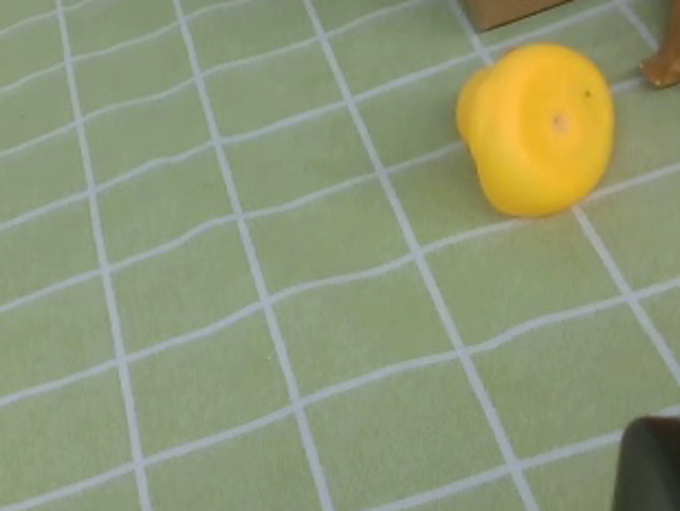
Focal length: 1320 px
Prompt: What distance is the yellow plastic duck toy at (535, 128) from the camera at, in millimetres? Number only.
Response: 374

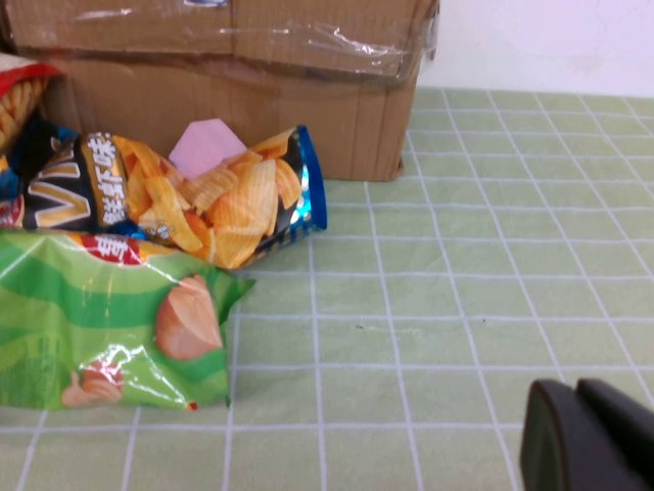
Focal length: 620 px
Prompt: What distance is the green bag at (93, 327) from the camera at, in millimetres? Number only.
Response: 304

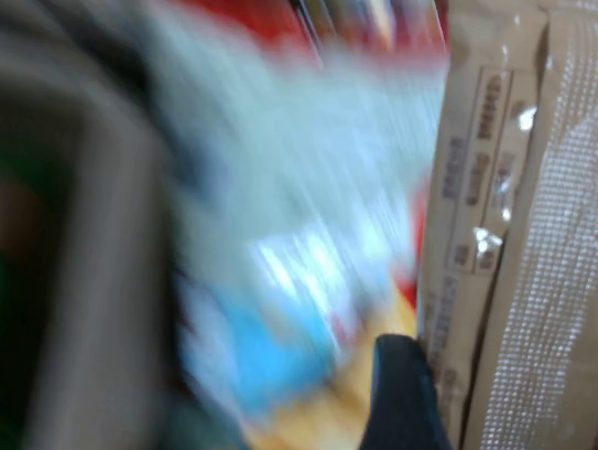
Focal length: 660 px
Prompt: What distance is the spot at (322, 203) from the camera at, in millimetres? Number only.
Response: 241

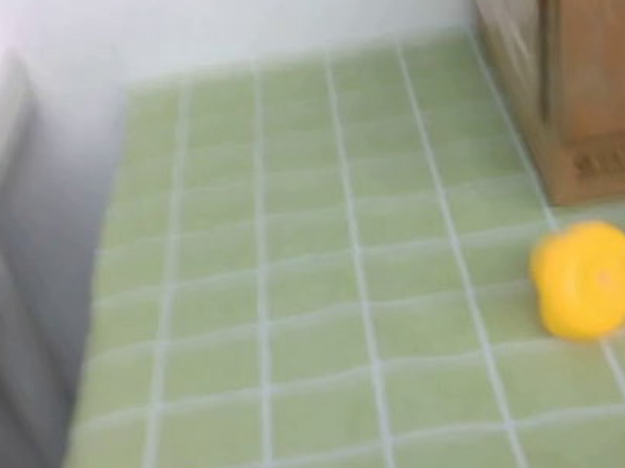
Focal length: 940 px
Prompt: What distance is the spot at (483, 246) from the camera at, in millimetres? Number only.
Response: 434

